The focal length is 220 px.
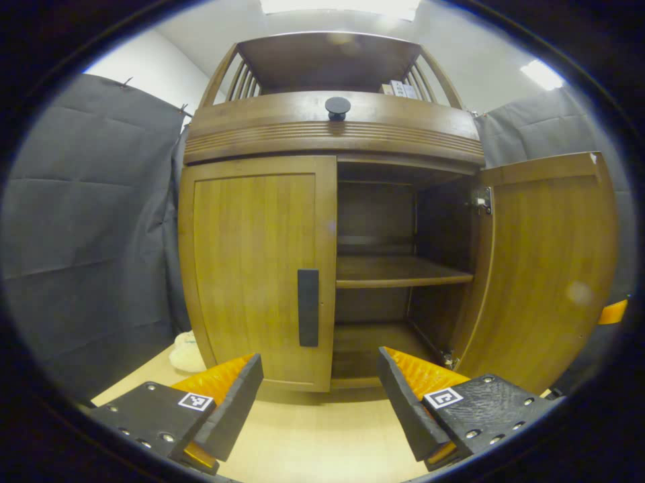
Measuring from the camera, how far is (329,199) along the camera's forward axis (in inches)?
12.94

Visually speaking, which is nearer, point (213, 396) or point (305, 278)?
point (213, 396)

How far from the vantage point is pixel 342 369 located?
0.443m

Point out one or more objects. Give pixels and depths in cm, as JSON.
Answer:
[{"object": "dark upright handle", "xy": [308, 307], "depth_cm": 31.0}, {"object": "wooden shoe cabinet", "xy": [332, 127], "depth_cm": 31.2}, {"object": "shelf", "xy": [399, 272], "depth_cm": 40.5}]

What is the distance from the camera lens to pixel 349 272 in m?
0.405

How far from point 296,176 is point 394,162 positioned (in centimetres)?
16.5

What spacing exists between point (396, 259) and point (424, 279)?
0.753 ft

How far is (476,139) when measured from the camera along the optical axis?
303 mm

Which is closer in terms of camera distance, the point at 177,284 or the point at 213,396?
the point at 213,396

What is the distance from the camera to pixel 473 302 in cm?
34.1

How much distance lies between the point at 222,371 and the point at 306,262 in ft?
0.820

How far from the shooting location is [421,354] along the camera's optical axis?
472 mm

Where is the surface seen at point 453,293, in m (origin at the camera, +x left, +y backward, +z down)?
(-0.310, -0.424, 0.136)

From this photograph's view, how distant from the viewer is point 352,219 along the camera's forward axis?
697mm

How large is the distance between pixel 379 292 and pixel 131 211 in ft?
4.067

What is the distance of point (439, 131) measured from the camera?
306 millimetres

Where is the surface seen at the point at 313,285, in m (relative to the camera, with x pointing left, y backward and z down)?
(0.013, -0.306, 0.073)

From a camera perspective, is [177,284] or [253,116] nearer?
[253,116]
